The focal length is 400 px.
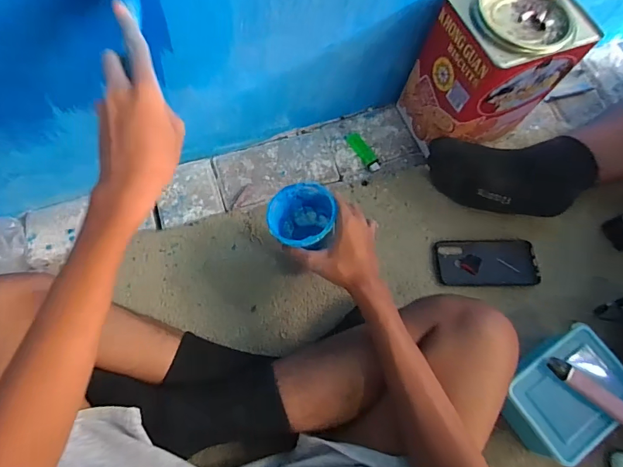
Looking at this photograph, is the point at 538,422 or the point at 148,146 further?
the point at 538,422

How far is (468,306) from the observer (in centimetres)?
50.3

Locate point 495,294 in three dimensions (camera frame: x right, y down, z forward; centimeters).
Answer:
(29.9, 9.9, 67.9)

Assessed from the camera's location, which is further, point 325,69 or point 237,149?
point 237,149

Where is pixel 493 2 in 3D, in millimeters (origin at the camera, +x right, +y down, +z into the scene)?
(256, -329, 575)

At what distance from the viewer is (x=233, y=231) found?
0.665 meters

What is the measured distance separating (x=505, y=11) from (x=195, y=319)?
0.634 meters

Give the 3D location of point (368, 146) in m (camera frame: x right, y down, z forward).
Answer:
(0.105, -0.163, 0.749)

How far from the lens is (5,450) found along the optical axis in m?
0.287

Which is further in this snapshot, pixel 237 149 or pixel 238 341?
pixel 237 149

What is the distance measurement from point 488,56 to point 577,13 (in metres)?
0.176

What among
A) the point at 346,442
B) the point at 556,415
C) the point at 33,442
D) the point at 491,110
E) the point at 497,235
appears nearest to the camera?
the point at 33,442

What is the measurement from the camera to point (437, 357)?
495 mm

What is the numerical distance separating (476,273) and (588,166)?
25.4cm

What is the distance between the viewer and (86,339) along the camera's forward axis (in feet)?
1.111

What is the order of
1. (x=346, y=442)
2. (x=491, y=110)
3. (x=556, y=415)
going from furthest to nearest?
1. (x=491, y=110)
2. (x=556, y=415)
3. (x=346, y=442)

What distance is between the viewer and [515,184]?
2.392 feet

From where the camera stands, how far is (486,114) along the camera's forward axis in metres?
0.628

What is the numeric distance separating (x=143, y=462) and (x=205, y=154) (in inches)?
18.85

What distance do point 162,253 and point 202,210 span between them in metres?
0.100

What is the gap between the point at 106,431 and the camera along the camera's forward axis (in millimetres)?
462

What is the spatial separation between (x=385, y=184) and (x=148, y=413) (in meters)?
0.512

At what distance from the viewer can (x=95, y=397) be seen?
0.508 meters
